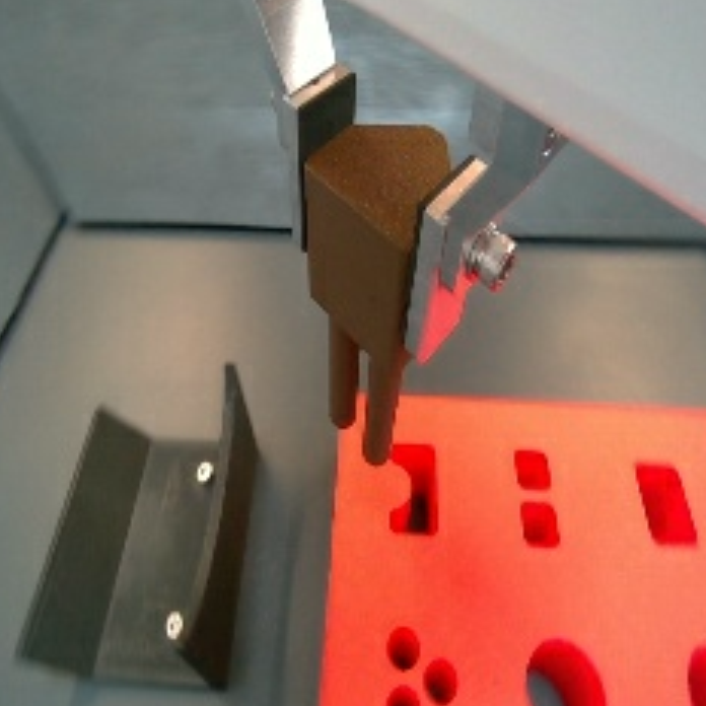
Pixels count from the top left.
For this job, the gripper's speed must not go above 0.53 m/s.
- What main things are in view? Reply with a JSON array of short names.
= ["gripper fingers", "brown two-pronged piece", "red board with holes", "dark channel-shaped holder", "screws"]
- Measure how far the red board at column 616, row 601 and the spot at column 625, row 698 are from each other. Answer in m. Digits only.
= 0.033
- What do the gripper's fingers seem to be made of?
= Silvery metal
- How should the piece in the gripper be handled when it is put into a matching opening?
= Line its two prongs up with the opening and lower it gently without forcing it.
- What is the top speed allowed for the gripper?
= 0.53 m/s
